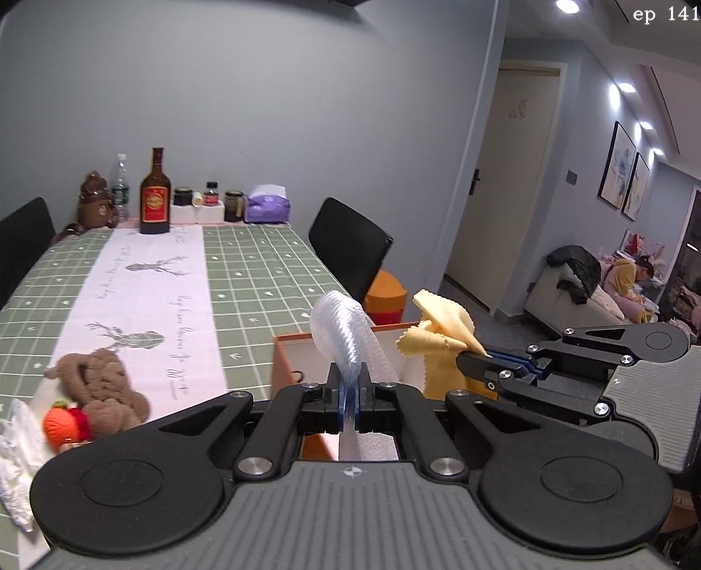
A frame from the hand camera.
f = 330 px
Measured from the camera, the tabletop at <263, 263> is 78 centimetres away.
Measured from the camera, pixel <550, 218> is 204 centimetres away.
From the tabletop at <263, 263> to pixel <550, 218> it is 215 centimetres.
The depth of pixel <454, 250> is 293 centimetres.
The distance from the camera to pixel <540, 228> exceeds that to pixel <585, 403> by 196 centimetres.
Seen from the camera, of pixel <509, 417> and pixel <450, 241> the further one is pixel <450, 241>.
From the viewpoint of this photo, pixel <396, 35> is 96 centimetres away.
